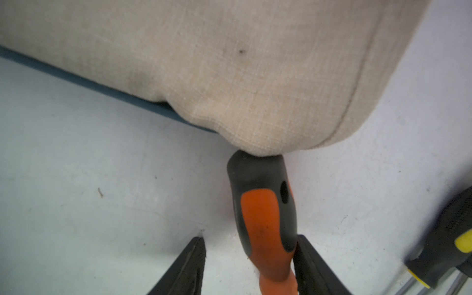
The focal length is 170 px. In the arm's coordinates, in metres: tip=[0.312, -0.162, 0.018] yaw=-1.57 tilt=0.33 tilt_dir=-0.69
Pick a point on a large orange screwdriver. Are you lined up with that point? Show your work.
Large orange screwdriver: at (263, 199)
Where the gripper would land: (242, 241)
Offset right in the picture ≈ 0.003 m
Offset up in the picture ≈ 0.037 m
Picture right, in the arm's axes = (cos(yaw), sin(yaw)) = (cos(-1.57), sin(-1.57)) = (0.001, -1.000)
Picture up, in the arm's axes = (-sin(yaw), cos(yaw)) = (1.000, 0.001)
Move = offset right * picture right + offset up * picture up = 0.003 * (0.001, -1.000) + 0.037 * (1.000, 0.001) = (0.037, -0.003) m
Goal = tip + move = (0.312, -0.162) + (0.037, -0.003) = (0.349, -0.165) m
Distance to move = sqrt(0.037^2 + (-0.003)^2) = 0.037 m
Lined up (within 0.02 m)? 0.037 >= 0.02, so no
